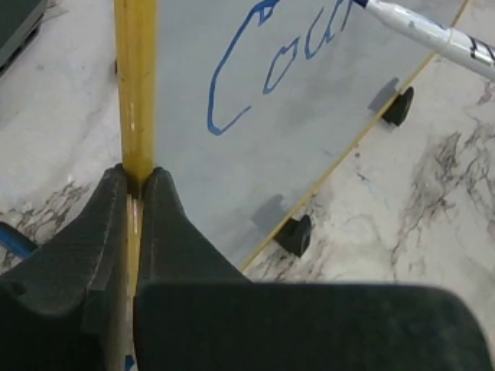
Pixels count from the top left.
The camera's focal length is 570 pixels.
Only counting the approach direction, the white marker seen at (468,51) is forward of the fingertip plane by 5 cm.
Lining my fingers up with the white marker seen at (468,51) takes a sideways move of 11 cm to the right.
